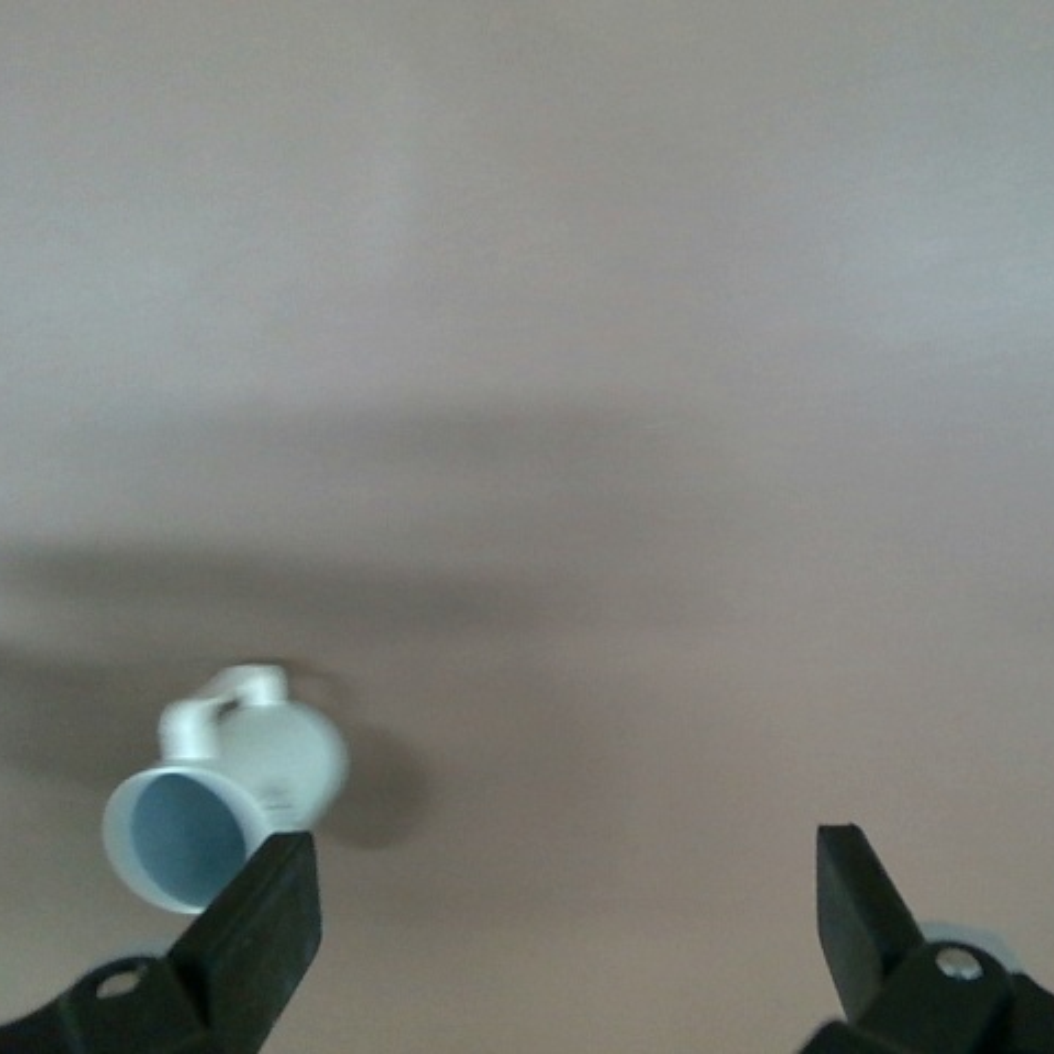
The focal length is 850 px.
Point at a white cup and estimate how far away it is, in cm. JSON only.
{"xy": [253, 767], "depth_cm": 43.3}
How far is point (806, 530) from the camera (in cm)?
44.8
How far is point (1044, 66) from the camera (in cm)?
38.7
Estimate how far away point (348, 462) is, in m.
0.47
